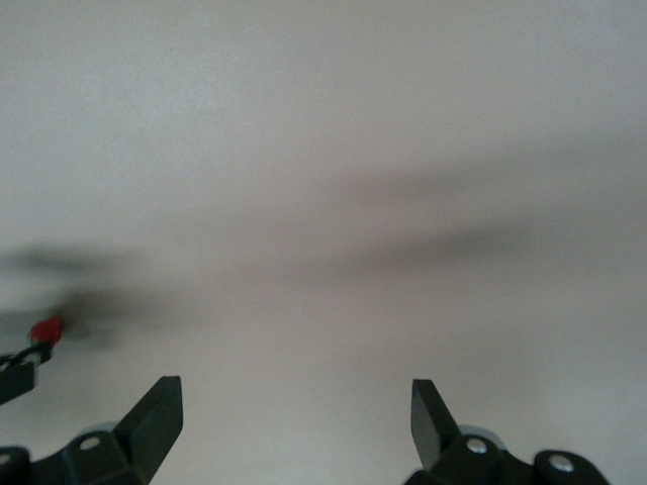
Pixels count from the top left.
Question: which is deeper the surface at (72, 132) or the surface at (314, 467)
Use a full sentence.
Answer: Comparing the surface at (314, 467) and the surface at (72, 132), the more distant object is the surface at (314, 467).

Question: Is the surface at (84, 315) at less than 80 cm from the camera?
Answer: yep

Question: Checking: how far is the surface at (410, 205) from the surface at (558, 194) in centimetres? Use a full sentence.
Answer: In the real scene, the surface at (410, 205) and the surface at (558, 194) are separated by 15.9 cm, point to point.

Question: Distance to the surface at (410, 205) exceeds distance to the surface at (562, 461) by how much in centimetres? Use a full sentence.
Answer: How much farther the surface at (410, 205) is than the surface at (562, 461) from the camera: 32.7 cm.

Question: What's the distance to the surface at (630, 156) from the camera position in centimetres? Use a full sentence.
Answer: The z-distance from the camera to the surface at (630, 156) is 40.6 cm.

